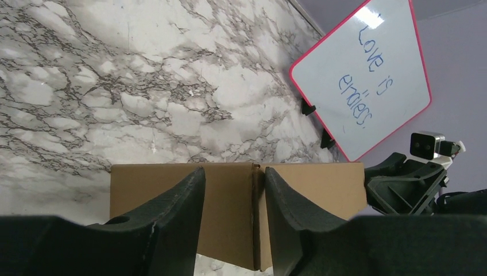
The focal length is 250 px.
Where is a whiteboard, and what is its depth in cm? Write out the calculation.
Pixel: (359, 77)
Endpoints: (317, 114), (418, 37)
Size in pixels = √((418 - 317)² + (114 - 37)²) = 127 px
Physical size ≈ 29.4 cm
Depth = focal length × physical size / size in pixels = 250 × 29.4 / 127 = 57.9 cm
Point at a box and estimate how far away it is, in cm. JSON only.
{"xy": [234, 242], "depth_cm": 15.7}
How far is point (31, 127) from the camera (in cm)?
20.6
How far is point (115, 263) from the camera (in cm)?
5.0
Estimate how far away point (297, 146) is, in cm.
59.7
